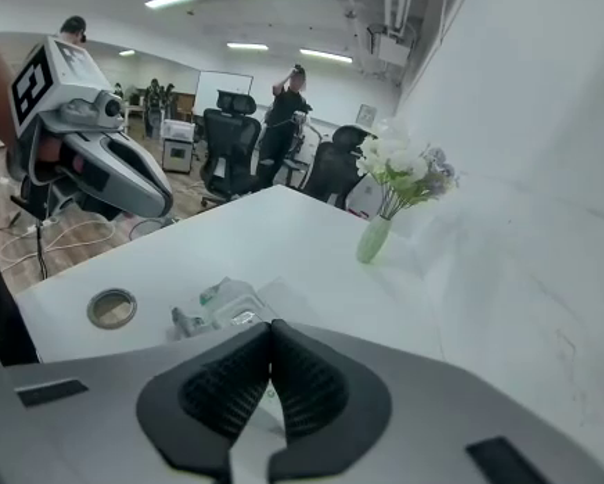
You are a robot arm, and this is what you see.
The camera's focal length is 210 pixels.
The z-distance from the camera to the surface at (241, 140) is 60.3 inches.
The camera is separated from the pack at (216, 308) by 9.7 inches.
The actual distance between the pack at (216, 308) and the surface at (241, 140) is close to 63.5 inches.
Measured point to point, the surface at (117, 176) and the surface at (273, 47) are 238.1 inches apart.
